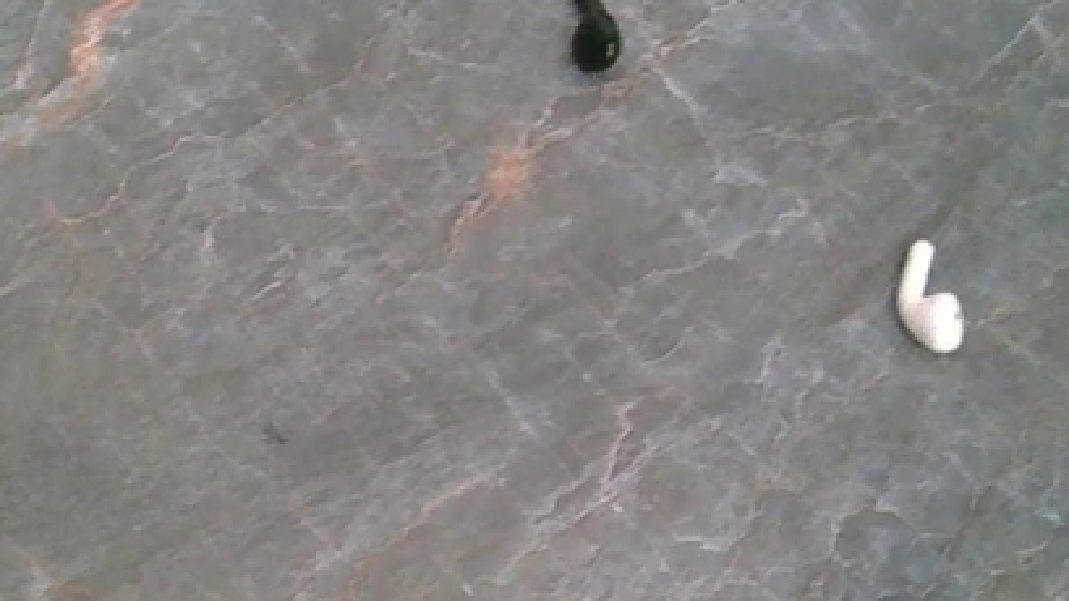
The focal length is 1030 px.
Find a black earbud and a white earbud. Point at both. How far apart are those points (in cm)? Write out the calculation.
Black earbud: at (597, 45), depth ≈ 28.5 cm
White earbud: at (934, 320), depth ≈ 27.1 cm
Difference across the image ≈ 11.7 cm
Depth difference = 28.5 − 27.1 = 1.4 cm
Straight-line distance = √(difference across the image² + depth difference²) = √(11.7² + 1.4²) = 11.8 cm
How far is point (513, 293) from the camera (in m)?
0.26
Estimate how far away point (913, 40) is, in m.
0.32
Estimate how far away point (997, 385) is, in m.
0.28
